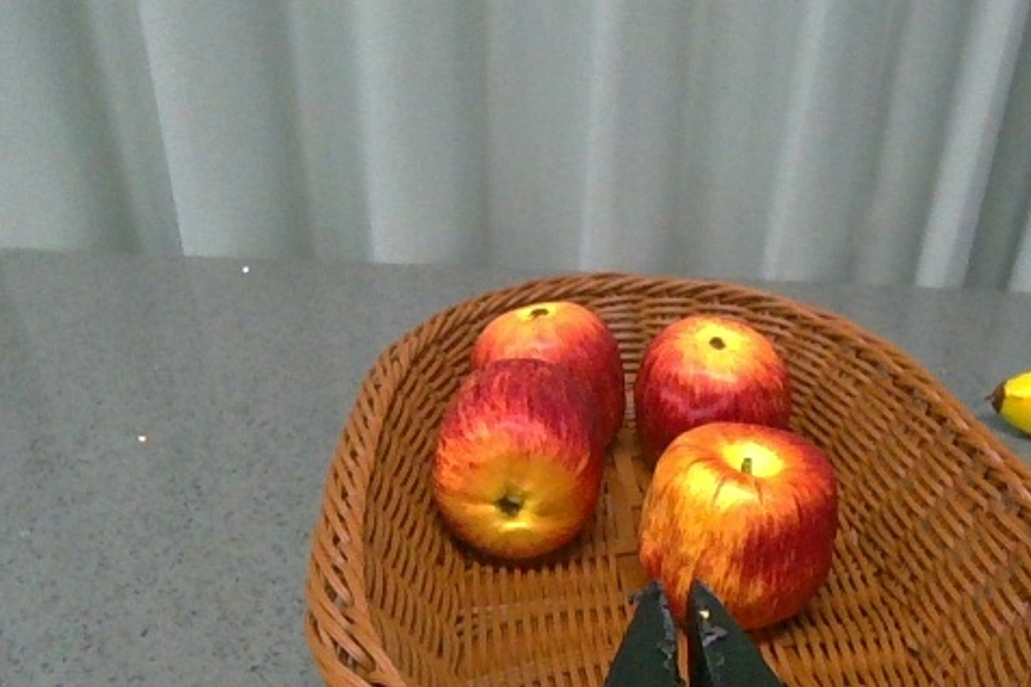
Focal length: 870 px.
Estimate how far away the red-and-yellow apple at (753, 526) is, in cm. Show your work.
Real size ≈ 6.4 cm
Edge pixels: (642, 508), (834, 540)
Size in pixels = √((834 − 642)² + (540 − 508)²) = 195 px
Depth = focal length × real size ÷ size in pixels = 870 × 6.4 ÷ 195 = 28.6 cm
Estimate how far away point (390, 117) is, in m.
0.620
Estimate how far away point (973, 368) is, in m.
0.542
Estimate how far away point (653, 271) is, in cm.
69.3
